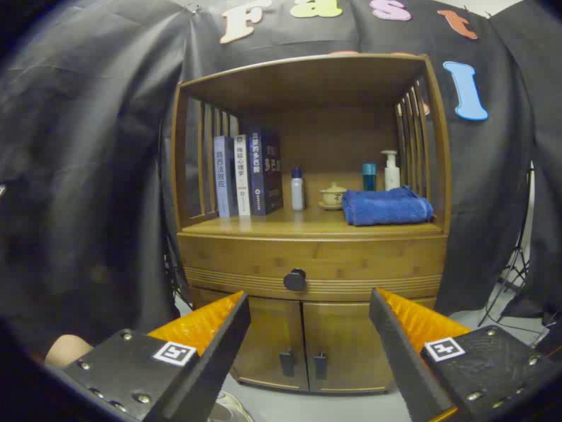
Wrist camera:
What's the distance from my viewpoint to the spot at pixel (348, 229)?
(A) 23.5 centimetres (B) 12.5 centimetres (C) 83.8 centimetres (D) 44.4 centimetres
D
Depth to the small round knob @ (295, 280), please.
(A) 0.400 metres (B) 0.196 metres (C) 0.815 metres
A
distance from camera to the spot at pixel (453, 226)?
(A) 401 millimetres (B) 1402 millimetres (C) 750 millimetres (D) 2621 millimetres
C
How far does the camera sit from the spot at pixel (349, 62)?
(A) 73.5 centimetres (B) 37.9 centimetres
B
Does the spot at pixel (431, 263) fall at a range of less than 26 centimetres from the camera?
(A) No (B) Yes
A
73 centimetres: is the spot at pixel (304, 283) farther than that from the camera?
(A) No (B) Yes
A
